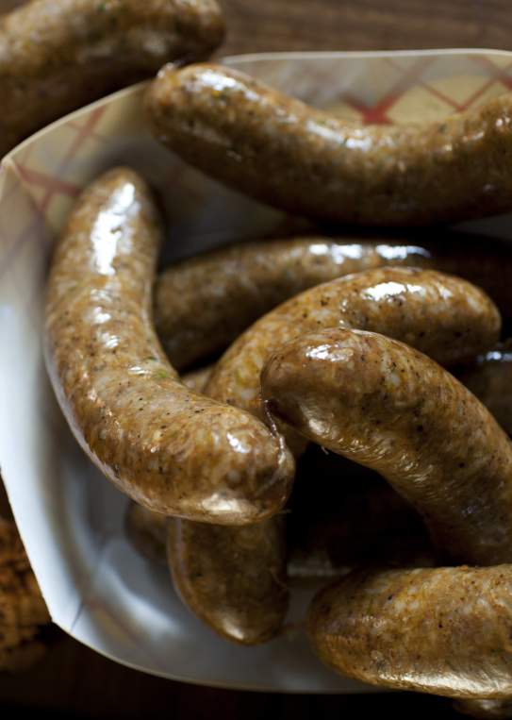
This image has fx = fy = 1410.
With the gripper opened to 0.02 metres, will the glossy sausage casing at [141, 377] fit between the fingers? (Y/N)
N
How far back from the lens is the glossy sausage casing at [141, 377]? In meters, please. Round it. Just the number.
0.40
